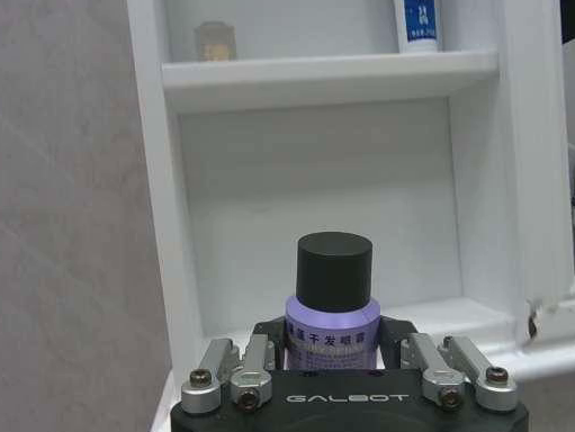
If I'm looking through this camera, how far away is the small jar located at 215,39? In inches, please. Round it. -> It's about 15 in away.
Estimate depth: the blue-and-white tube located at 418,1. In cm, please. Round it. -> I'd say 39 cm.
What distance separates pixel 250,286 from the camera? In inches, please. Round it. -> That's 17 in.
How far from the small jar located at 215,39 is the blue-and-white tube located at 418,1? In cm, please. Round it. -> I'd say 18 cm.
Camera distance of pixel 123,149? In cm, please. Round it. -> 41 cm from the camera.
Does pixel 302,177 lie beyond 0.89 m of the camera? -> No
